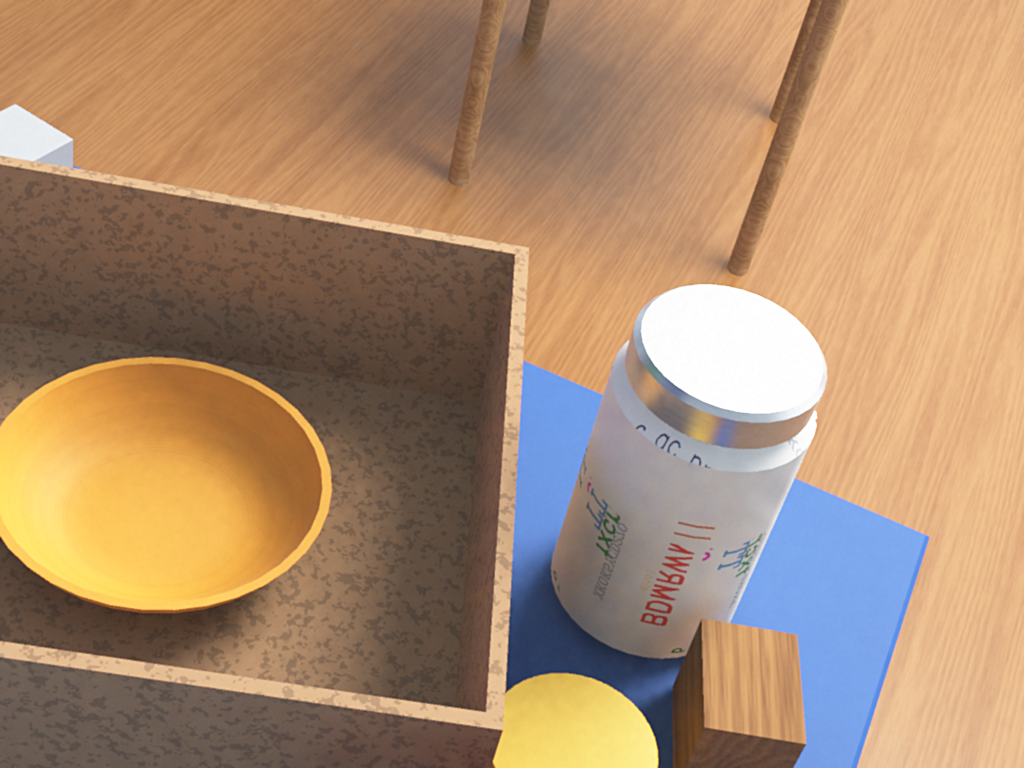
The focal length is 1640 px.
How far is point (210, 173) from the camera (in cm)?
205.5
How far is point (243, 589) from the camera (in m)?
0.500
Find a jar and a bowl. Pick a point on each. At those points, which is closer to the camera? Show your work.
Jar: at (686, 467), depth ~ 47.9 cm
Bowl: at (160, 484), depth ~ 55.1 cm
Depths: 47.9 < 55.1
Closer: jar
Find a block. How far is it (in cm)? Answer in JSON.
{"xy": [738, 699], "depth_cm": 49.3}
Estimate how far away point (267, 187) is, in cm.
205.6
